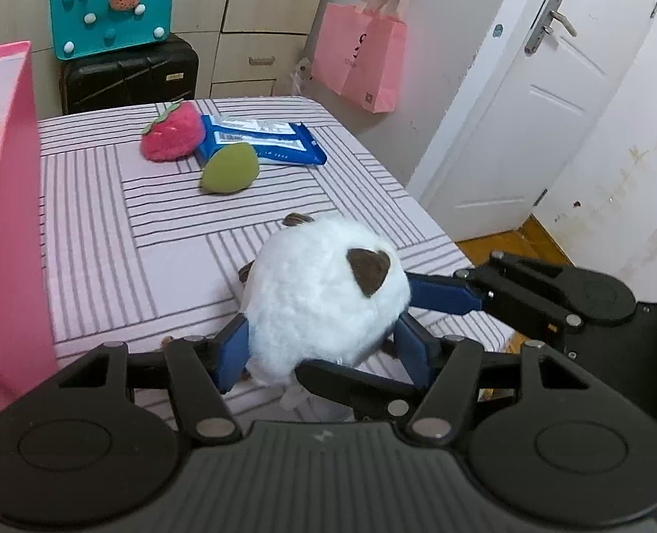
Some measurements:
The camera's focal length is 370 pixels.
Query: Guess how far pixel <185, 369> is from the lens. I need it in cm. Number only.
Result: 8.6
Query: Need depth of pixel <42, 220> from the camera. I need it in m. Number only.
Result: 0.222
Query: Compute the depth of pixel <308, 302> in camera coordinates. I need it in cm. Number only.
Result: 14.2
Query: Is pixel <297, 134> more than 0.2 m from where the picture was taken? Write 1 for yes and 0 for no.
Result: 1
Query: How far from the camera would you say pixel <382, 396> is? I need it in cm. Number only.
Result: 12.7
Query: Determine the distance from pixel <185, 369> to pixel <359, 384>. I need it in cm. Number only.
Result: 6.8
